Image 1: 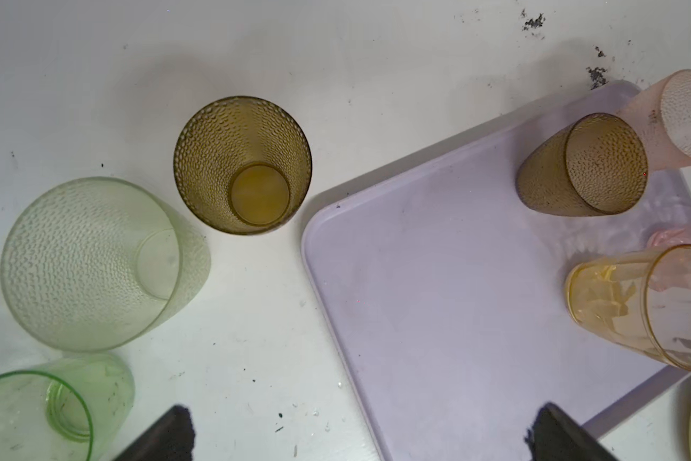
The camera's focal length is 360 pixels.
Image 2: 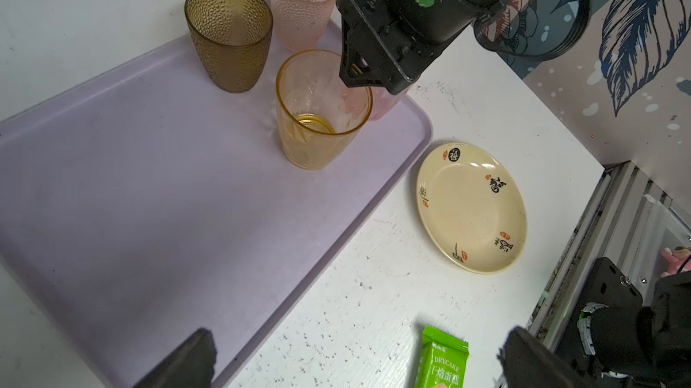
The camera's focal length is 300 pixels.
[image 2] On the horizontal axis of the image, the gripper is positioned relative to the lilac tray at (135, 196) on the right.
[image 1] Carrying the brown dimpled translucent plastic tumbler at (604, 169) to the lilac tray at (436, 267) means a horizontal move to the left in the frame.
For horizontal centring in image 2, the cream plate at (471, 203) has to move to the left.
